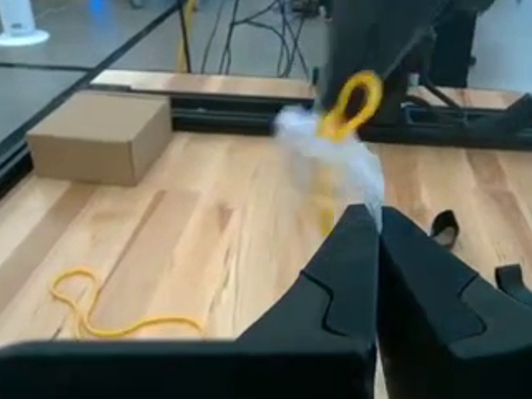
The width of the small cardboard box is thirteen centimetres.
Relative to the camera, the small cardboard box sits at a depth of fifty-one centimetres.
